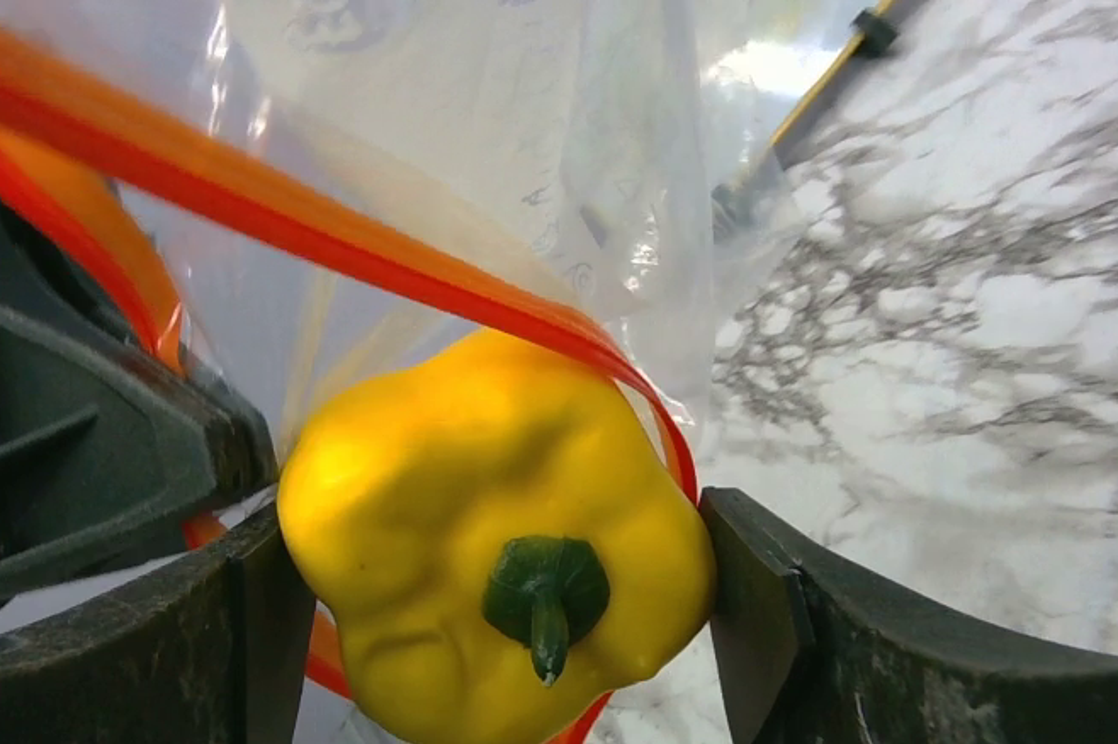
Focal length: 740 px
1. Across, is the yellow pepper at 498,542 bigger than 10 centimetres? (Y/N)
N
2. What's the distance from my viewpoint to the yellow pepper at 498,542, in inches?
Approximately 4.5 inches
